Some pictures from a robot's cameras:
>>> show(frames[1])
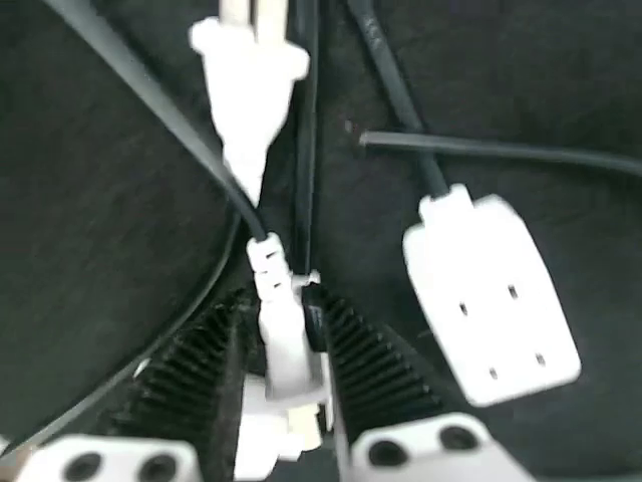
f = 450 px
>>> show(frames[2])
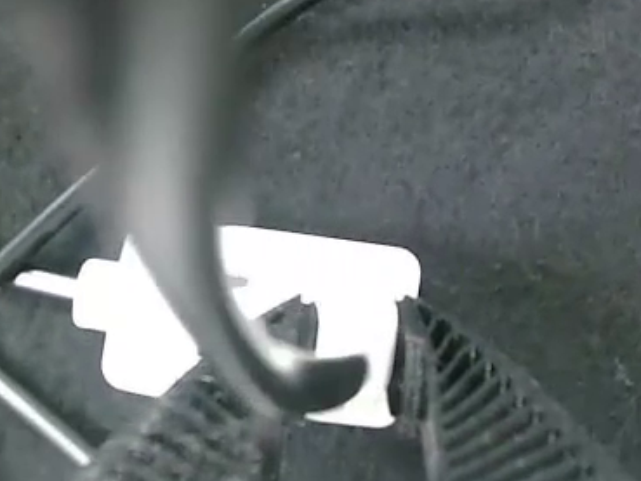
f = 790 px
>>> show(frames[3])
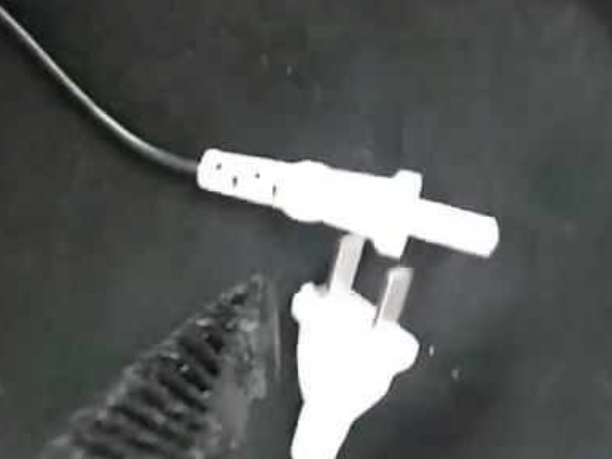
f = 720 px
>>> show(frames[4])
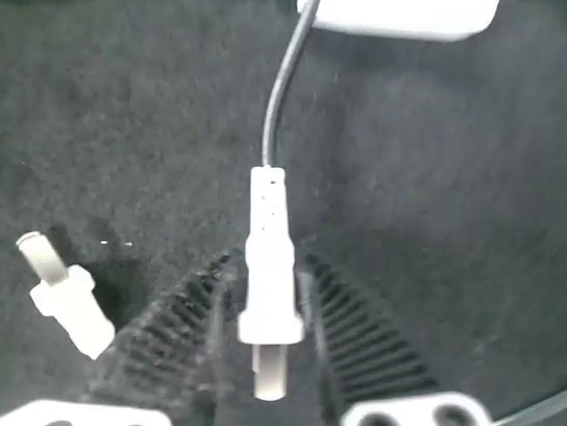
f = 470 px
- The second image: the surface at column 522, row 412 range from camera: 9.9 cm.
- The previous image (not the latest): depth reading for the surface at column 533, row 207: 14.6 cm.
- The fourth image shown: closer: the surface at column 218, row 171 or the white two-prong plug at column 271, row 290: The white two-prong plug at column 271, row 290.
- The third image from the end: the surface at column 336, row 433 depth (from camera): 14.2 cm.
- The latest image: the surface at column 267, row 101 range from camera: 13.7 cm.
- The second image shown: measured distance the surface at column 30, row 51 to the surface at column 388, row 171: 6.3 cm.
